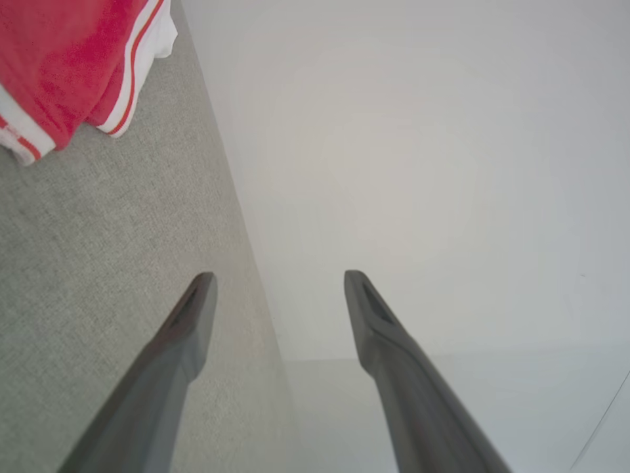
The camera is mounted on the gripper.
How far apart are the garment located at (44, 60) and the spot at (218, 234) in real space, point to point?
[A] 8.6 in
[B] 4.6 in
A
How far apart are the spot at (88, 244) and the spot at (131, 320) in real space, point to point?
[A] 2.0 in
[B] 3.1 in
A
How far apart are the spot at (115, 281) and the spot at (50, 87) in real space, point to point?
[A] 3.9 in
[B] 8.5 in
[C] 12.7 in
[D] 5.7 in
A
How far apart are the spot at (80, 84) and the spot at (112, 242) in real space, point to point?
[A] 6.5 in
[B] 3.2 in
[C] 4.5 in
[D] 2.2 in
B
